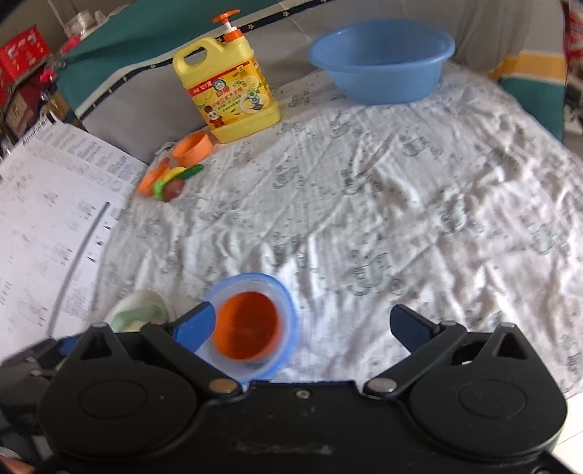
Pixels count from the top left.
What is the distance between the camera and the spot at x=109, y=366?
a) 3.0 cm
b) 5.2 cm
b
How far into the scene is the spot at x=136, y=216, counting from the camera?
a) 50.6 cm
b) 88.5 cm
a
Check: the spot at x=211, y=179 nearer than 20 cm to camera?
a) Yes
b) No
b
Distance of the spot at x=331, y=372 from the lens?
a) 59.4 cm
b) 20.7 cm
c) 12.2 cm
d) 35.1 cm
b
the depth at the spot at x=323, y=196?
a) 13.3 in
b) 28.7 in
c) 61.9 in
a
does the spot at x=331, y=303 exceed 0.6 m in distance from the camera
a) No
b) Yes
a
